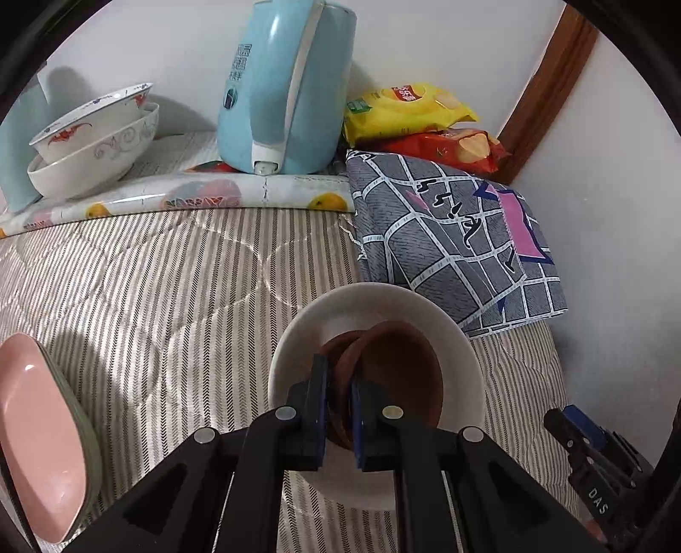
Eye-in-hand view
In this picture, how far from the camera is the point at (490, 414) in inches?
7 inches
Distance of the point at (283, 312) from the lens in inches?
8 inches
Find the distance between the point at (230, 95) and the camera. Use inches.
7 inches
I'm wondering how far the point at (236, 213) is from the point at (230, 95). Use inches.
5 inches
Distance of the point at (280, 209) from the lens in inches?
10 inches
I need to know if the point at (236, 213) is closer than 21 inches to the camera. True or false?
true
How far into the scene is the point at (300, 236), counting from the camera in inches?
9 inches
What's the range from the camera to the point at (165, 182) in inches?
8 inches
